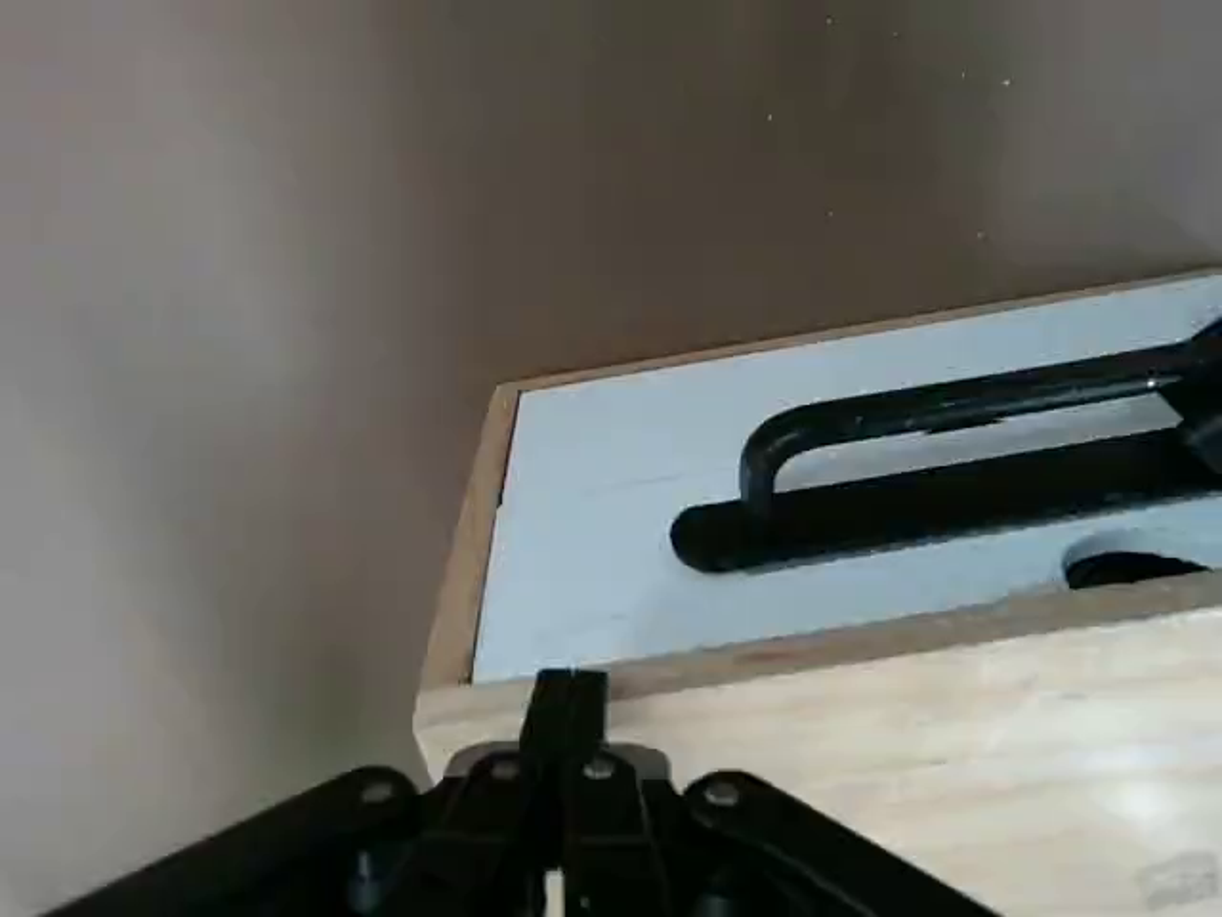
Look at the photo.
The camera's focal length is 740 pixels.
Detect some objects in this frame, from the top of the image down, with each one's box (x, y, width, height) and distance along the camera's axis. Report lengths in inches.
wooden box: [414, 273, 808, 644], 6.8 in
black metal handle: [739, 334, 483, 186], 7.3 in

